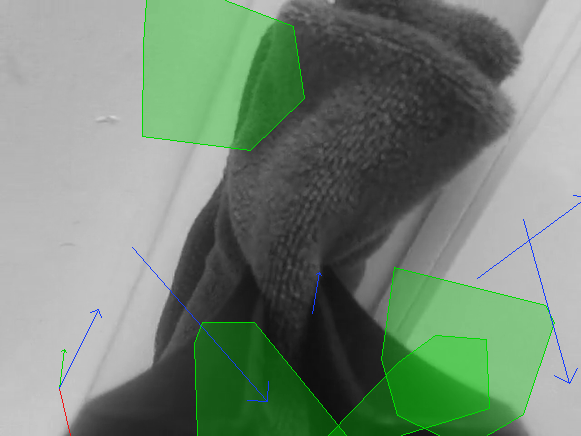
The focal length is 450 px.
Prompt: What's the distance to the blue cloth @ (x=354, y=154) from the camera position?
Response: Around 10 cm.

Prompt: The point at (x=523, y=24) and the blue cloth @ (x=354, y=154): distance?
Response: 8 cm

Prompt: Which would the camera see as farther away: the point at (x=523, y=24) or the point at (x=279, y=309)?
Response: The point at (x=523, y=24) is more distant.

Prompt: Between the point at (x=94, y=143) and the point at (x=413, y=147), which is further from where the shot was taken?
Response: The point at (x=94, y=143), by depth.

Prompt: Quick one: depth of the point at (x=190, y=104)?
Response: 20 cm from the camera.

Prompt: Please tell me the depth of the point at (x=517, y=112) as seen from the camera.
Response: The depth is 14 cm.

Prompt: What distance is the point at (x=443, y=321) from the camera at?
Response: About 16 cm.

